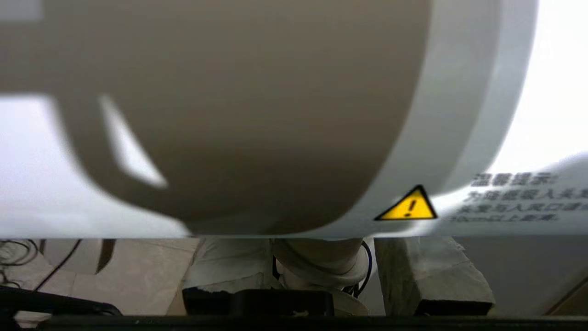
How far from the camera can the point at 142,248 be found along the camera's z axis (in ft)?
3.98

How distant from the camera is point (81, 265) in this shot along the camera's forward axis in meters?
0.91

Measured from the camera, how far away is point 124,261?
3.999 ft

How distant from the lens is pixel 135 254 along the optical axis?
1219mm

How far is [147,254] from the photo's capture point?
123.2 cm

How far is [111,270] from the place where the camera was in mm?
1221

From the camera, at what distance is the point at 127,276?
4.103 ft

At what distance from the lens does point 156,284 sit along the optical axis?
129.9 cm
